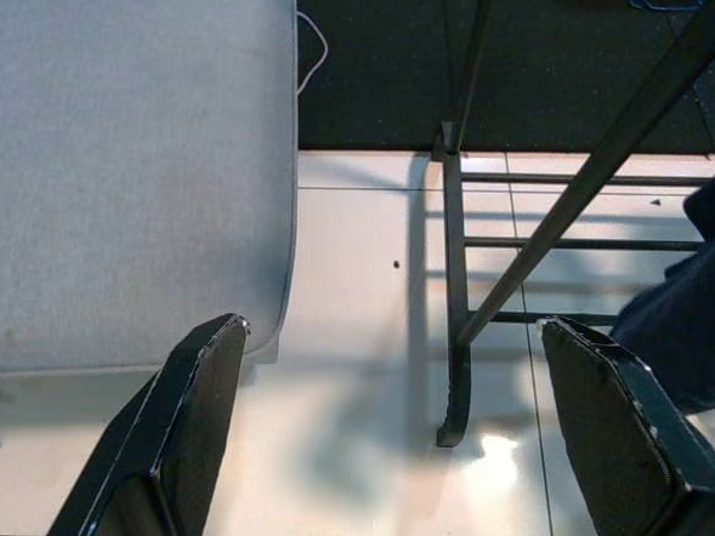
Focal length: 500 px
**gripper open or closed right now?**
Open

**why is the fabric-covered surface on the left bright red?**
It isn't red, it's grey.

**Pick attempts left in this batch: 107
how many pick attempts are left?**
107 pick attempts

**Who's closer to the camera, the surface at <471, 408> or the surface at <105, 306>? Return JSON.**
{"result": "surface at <105, 306>"}

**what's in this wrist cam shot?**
Two black gripper fingers over a shiny pale tiled floor, with a grey fabric-covered surface on the left and a dark metal frame on the right.

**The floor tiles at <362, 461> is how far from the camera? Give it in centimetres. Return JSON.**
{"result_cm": 66.9}

